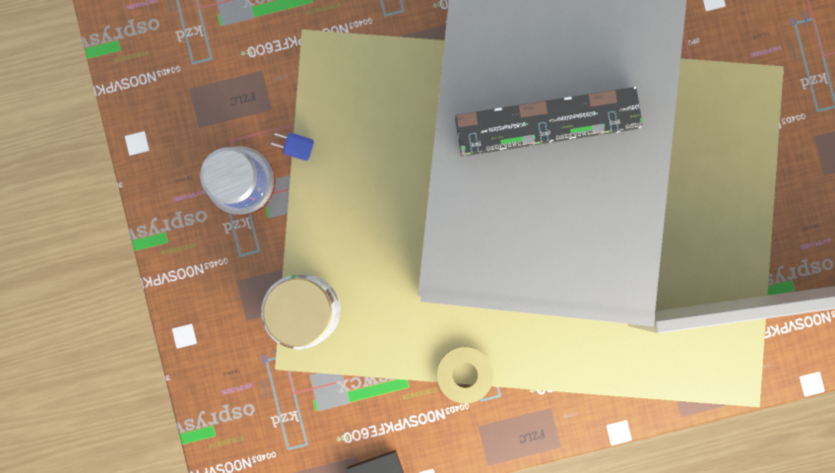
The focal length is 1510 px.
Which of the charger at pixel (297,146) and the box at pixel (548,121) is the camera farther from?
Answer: charger
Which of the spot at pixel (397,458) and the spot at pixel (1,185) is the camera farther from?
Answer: spot at pixel (1,185)
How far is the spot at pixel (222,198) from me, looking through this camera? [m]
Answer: 1.76
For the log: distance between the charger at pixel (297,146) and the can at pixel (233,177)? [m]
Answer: 0.15
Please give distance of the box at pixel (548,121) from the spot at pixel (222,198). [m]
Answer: 0.40
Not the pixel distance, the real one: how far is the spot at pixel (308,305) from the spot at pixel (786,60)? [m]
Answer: 0.68
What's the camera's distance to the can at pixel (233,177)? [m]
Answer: 1.76
